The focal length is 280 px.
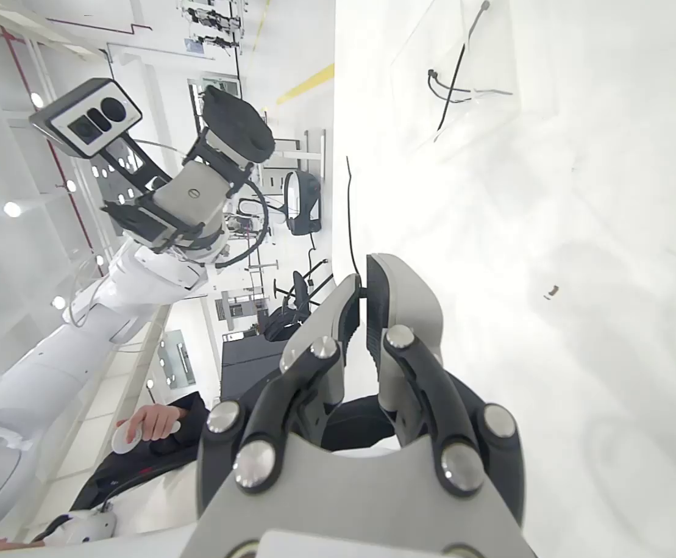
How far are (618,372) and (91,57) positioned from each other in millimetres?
7839

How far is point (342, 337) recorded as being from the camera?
3.79 inches

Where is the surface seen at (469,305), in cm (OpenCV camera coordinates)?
(12.0, 2.4, 23.6)

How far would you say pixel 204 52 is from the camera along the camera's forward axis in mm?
5094

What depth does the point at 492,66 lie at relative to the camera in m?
0.187

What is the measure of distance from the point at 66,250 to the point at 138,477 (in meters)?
5.236

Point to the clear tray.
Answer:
(484,44)

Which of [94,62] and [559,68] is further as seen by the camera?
[94,62]

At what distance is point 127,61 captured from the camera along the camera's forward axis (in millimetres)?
4965

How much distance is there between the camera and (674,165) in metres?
0.106

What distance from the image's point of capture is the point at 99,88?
0.782 ft

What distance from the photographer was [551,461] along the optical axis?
0.178 m

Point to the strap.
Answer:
[349, 214]

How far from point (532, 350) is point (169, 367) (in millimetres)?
6096

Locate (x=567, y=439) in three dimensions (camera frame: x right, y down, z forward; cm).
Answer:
(14.9, 10.4, 16.6)

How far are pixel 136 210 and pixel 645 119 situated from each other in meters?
0.321

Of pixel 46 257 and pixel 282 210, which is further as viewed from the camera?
pixel 46 257

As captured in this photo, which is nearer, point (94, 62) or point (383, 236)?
point (383, 236)

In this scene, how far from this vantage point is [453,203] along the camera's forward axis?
24.1 cm
